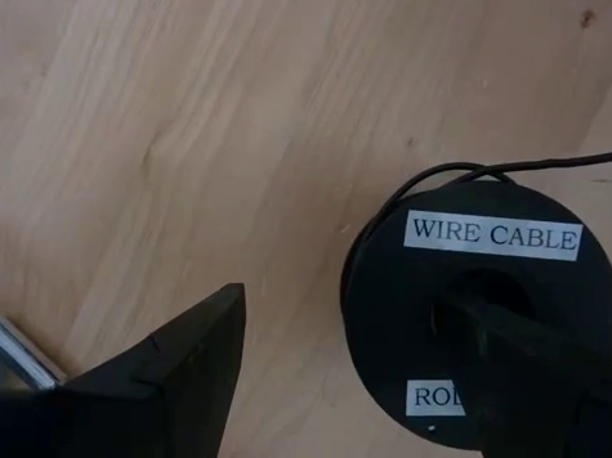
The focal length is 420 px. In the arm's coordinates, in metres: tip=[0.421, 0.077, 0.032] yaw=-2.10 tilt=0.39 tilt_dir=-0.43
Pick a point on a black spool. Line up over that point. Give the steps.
Black spool: at (482, 270)
Going straight down, the gripper lands at: (343, 302)
Offset right in the picture ≈ 0.034 m
Offset up in the picture ≈ 0.009 m
Picture right, in the arm's axes = (cos(yaw), sin(yaw)) = (cos(-2.10), sin(-2.10)) = (-0.505, -0.863)
Picture up, in the arm's axes = (-sin(yaw), cos(yaw)) = (0.863, -0.505)
Move = offset right × picture right + offset up × picture up = 0.034 × (-0.505, -0.863) + 0.009 × (0.863, -0.505) = (-0.009, -0.034) m
Target = tip + move = (0.421, 0.077) + (-0.009, -0.034) = (0.412, 0.043) m
Length of the move = √((-0.009)² + (-0.034)²) = 0.035 m
Already lined up (within 0.02 m)? 0.035 ≥ 0.02, so no
